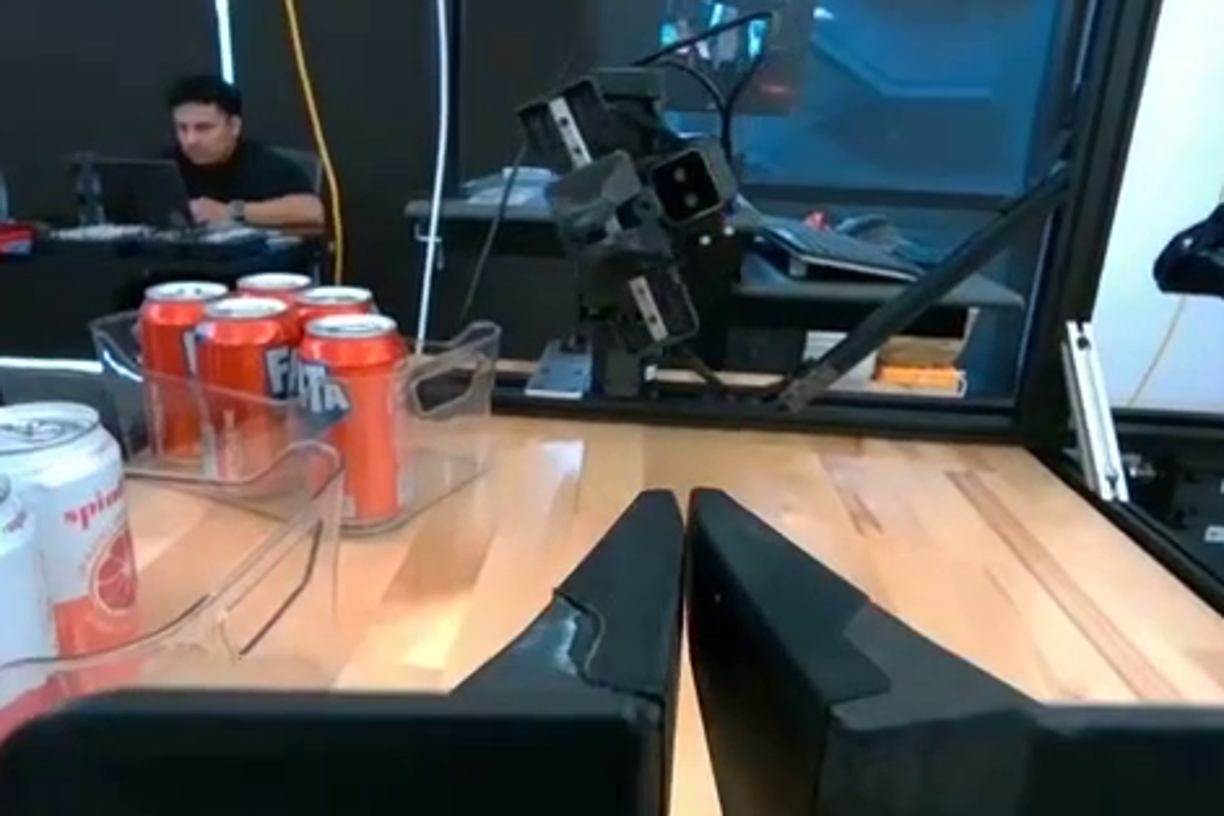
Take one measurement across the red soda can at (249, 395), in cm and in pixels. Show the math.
True size ≈ 11.9 cm
Edges: (238, 296), (259, 474)
Size in the image = √((259 - 238)² + (474 - 296)²) = 179 px
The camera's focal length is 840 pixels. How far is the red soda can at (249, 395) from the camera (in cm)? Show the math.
Depth = focal length × true size / size in the image = 840 × 11.9 / 179 = 55.8 cm
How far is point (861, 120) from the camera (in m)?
3.253
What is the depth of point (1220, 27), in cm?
184.6
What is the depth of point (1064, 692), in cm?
39.9
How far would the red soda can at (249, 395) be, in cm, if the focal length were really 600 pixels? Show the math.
Depth = focal length × true size / size in the image = 600 × 11.9 / 179 = 39.9 cm
